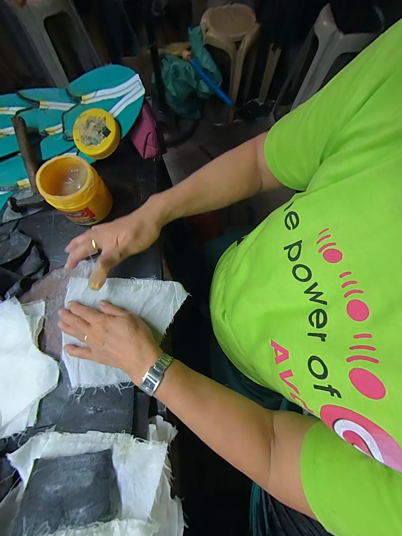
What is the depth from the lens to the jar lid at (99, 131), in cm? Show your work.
Edges: (96, 108), (96, 160)
True size across the view ≈ 10.6 cm
Size in the image = 160 - 108 = 52 px
Focal length ≈ 200 px
Depth = focal length * true size / size in the image = 200 * 10.6 / 52 = 40.8 cm
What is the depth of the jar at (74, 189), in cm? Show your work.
Edges: (47, 161), (104, 219)
True size across the view ≈ 14.8 cm
Size in the image = sqrt((104 - 47)^2 + (219 - 161)^2) = 81 px
Depth = focal length * true size / size in the image = 200 * 14.8 / 81 = 36.5 cm
